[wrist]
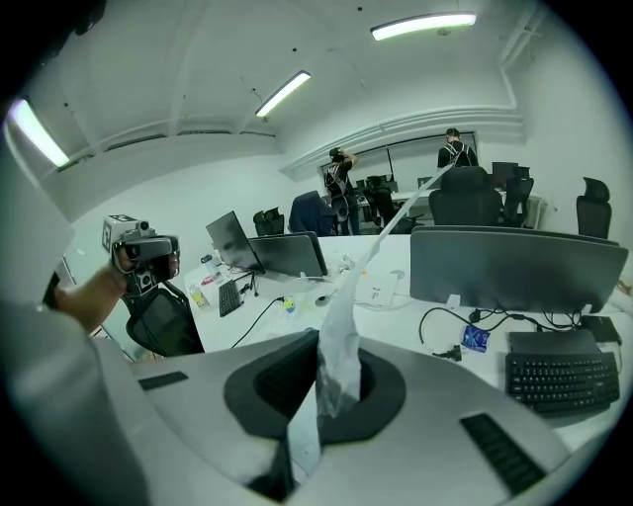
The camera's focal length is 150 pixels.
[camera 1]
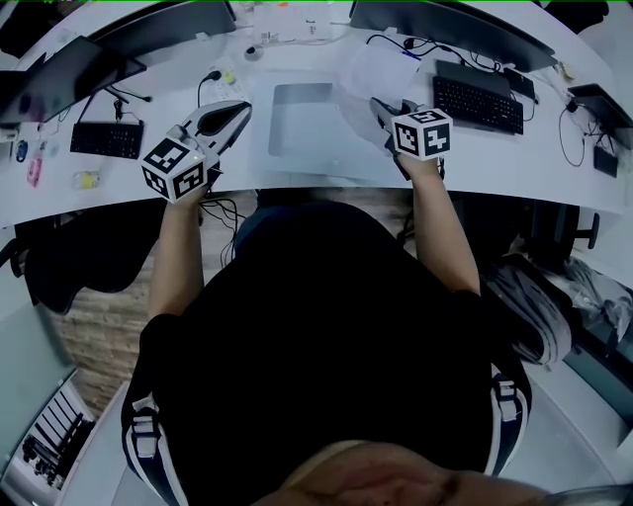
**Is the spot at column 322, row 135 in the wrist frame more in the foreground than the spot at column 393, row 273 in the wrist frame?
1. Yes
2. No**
2. No

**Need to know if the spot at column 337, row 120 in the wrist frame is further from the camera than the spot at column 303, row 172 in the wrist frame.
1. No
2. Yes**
1. No

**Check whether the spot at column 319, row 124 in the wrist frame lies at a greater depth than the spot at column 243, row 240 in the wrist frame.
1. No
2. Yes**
2. Yes

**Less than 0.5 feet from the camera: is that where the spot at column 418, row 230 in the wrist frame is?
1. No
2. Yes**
1. No

